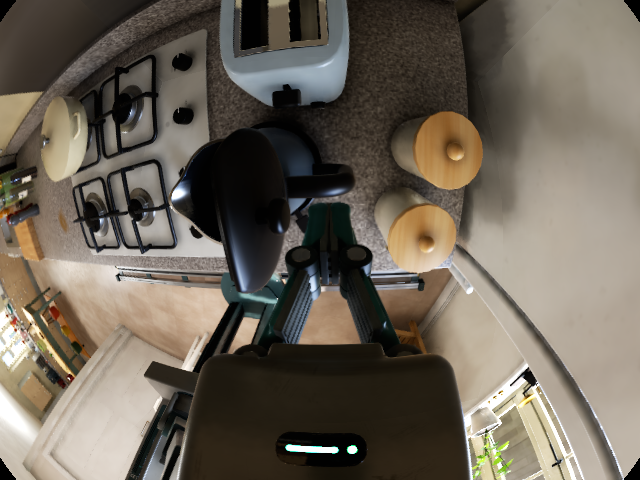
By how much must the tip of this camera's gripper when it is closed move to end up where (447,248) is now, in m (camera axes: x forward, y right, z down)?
(0.179, 0.186, 0.018)

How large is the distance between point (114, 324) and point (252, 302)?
2.58m

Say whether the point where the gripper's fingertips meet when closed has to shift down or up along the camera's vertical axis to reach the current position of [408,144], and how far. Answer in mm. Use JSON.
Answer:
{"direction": "up", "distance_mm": 129}

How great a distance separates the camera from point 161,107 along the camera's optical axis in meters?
0.36

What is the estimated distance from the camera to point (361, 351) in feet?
0.19

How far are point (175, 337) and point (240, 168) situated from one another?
8.744ft

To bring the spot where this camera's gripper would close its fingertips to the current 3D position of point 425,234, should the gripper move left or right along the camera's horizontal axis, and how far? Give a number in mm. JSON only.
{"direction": "right", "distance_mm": 144}

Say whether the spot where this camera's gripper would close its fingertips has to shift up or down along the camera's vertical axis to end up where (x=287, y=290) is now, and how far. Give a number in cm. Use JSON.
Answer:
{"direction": "down", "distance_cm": 2.4}

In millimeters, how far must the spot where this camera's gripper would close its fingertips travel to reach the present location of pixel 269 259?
59

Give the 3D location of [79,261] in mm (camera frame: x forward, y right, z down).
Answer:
(561, -941, 84)

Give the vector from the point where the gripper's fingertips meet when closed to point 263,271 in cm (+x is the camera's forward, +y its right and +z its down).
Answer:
(2.7, -4.6, 2.7)

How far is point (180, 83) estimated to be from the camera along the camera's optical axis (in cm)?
34.0

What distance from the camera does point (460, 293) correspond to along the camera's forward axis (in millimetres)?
1398

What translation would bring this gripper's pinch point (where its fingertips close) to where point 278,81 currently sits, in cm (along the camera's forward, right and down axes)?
(8.1, -5.2, -17.3)

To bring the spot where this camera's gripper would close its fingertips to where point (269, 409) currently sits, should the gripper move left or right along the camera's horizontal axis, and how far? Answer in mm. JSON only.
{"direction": "left", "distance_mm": 17}

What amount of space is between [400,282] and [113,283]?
2844mm

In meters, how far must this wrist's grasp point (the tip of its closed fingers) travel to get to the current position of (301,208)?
0.29

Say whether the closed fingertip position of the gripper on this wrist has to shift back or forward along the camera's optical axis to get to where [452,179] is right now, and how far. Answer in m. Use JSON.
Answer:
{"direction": "forward", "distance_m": 0.138}

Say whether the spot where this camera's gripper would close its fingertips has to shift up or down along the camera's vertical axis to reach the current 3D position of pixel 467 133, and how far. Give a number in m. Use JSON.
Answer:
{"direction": "up", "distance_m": 0.138}

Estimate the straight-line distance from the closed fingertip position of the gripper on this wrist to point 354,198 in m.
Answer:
0.31
